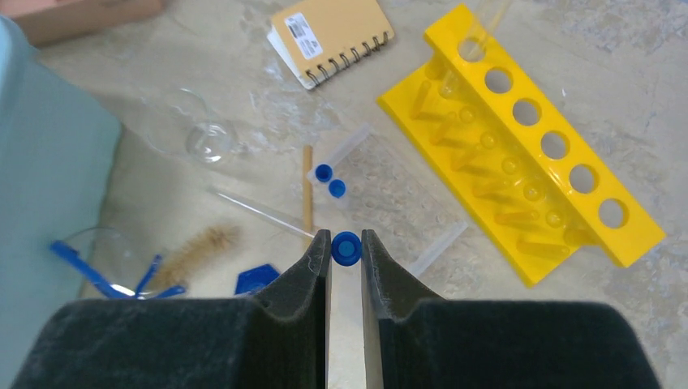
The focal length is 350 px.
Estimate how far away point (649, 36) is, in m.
0.36
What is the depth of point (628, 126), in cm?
35.1
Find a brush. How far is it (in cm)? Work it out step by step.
Position in the image: (213, 242)
Opposite edges: (153, 289), (232, 226)
Span in pixels = √((232 - 153)² + (289 - 226)²) = 101 px
Actual span ≈ 9.2 cm
Distance = focal length · actual span / span in pixels = 350 · 9.2 / 101 = 31.9 cm
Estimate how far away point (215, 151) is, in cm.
35.6
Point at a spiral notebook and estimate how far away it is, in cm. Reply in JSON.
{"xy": [328, 32], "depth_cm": 35.3}
